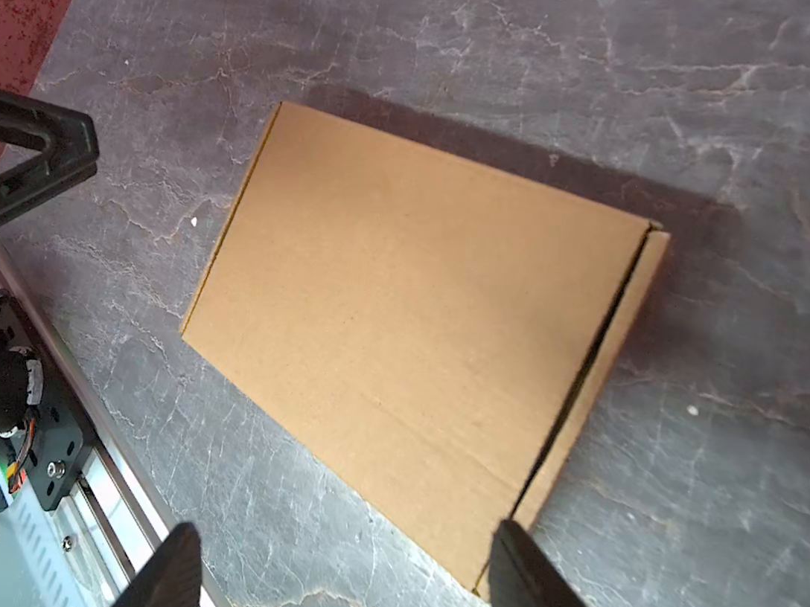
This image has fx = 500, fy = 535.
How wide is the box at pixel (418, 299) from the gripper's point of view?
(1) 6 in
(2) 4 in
(1)
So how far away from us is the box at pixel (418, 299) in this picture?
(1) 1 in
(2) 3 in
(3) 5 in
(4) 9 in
(4)
